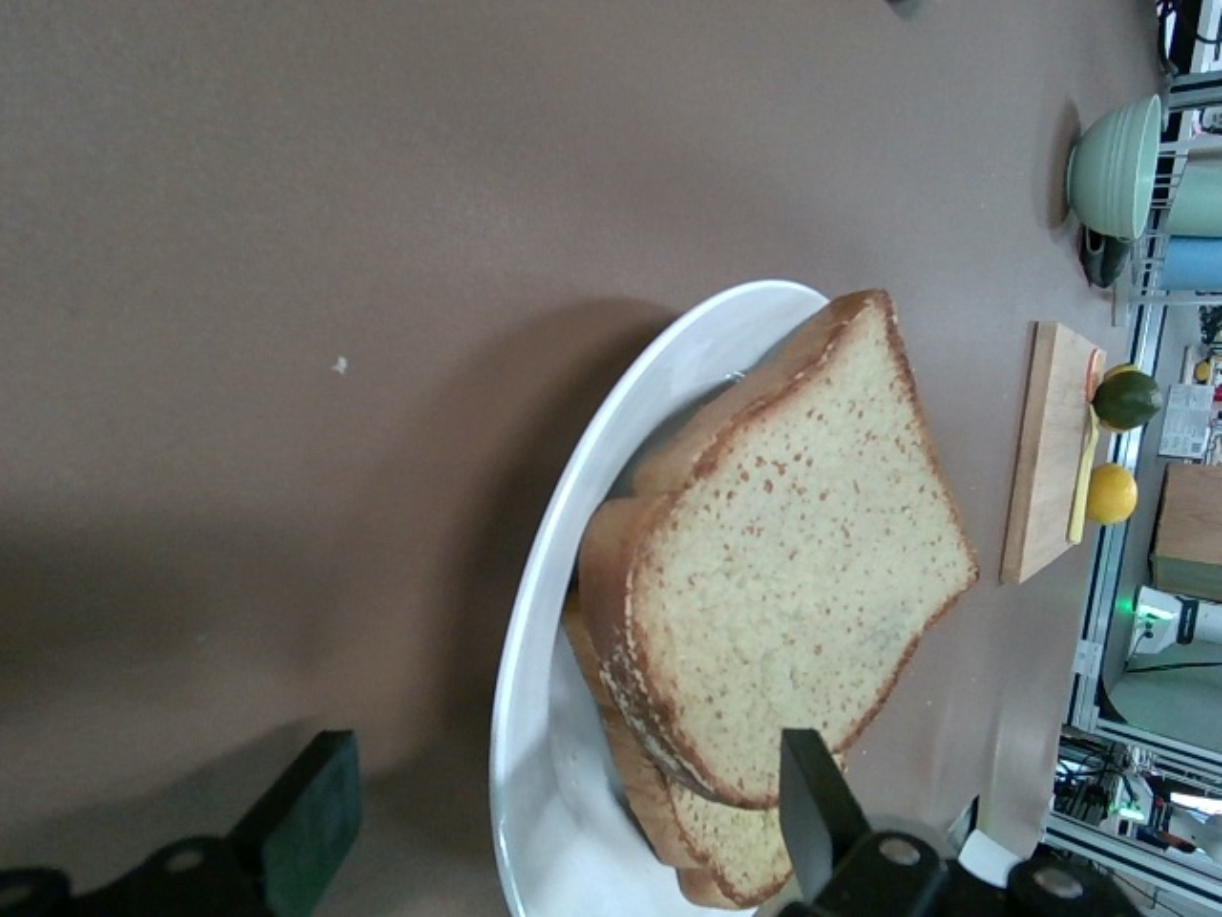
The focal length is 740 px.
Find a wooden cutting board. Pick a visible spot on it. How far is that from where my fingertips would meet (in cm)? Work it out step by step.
Where the fingertips would meet: at (570, 747), depth ≈ 16.4 cm
Wooden cutting board: at (1054, 415), depth ≈ 68.3 cm
Ahead = object depth - fingertip depth = 68.3 - 16.4 = 51.9 cm
Right of the fingertips ≈ 41.7 cm
Down from the fingertips ≈ -11.0 cm
Distance = √(ahead² + right² + down²) = √(51.9² + 41.7² + (-11.0)²) = 67.5 cm
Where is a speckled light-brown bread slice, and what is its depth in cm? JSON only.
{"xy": [774, 568], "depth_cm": 20.1}
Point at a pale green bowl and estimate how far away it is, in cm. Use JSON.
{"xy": [1114, 161], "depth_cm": 62.1}
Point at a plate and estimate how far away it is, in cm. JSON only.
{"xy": [575, 854], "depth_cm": 20.0}
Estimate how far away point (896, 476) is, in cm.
23.5
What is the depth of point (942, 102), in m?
0.395
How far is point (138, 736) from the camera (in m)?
0.132
